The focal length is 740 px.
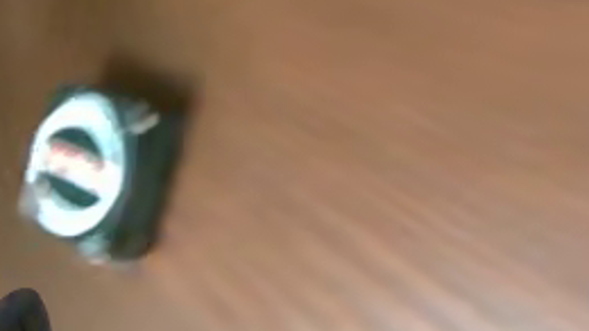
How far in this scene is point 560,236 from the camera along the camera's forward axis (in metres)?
0.215

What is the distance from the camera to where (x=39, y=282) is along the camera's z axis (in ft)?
1.179

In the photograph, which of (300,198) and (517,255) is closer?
(517,255)

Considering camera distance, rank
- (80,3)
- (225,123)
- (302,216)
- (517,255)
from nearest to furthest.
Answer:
(517,255) < (302,216) < (225,123) < (80,3)

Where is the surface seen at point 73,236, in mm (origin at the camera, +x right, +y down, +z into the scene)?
(-89, 28, 306)

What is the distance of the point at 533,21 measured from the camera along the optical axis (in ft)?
0.730

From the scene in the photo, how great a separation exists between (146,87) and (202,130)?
0.134 feet

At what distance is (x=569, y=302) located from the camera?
21.3cm

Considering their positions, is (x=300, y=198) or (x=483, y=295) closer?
(x=483, y=295)

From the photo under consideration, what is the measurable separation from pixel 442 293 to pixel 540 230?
38 millimetres

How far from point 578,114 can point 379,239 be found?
7.8 centimetres

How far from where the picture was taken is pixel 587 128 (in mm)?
211

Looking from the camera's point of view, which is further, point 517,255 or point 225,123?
point 225,123

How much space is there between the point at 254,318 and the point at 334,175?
6.2 cm

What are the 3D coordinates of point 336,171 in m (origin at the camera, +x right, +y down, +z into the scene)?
(0.015, 0.001, 0.263)

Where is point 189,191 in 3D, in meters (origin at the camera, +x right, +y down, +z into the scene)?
(-0.043, 0.010, 0.305)

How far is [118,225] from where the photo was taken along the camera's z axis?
0.297 meters

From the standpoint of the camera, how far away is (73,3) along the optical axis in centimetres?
36.3

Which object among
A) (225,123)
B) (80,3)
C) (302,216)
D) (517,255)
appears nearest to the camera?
(517,255)

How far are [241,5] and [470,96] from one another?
0.109 meters

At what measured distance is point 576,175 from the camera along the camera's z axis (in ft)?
0.700

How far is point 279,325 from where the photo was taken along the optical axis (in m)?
0.274

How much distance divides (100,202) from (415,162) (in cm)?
12.9
